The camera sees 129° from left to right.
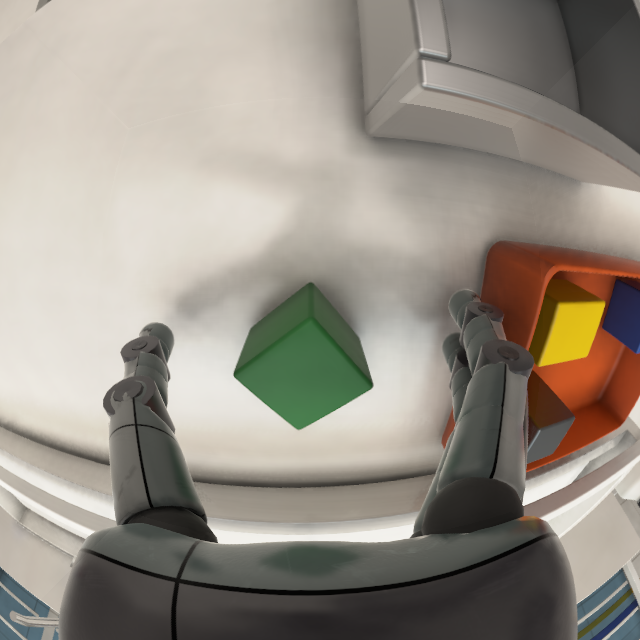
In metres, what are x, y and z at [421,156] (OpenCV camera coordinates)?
(0.048, -0.077, 0.113)

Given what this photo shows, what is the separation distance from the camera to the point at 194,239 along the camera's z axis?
0.127 metres

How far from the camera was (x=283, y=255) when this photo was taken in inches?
5.23

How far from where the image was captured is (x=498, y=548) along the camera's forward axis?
22 mm

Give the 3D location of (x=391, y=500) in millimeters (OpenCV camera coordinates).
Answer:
(58, 147, 194)

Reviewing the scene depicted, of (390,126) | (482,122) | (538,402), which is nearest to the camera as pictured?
(482,122)

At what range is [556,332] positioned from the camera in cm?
10.9

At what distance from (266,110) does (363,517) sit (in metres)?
0.267

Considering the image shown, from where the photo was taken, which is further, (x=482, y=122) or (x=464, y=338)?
(x=464, y=338)

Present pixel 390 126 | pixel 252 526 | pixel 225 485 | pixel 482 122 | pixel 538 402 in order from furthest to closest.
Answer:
pixel 225 485 → pixel 252 526 → pixel 538 402 → pixel 390 126 → pixel 482 122

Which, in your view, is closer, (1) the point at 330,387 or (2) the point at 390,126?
(2) the point at 390,126

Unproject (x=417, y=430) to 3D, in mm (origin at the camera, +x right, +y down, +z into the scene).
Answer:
(72, 82, 191)

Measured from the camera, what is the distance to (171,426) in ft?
0.272

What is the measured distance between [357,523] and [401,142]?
0.255 m

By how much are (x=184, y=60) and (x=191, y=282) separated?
11.8 centimetres

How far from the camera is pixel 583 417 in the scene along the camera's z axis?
0.184 m

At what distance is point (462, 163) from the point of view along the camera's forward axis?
0.113 metres

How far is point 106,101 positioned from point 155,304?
0.122m

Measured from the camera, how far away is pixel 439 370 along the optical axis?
0.547 ft

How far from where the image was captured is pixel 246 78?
93 millimetres

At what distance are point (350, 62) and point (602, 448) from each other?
43.1cm

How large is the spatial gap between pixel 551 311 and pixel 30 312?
1.117 feet
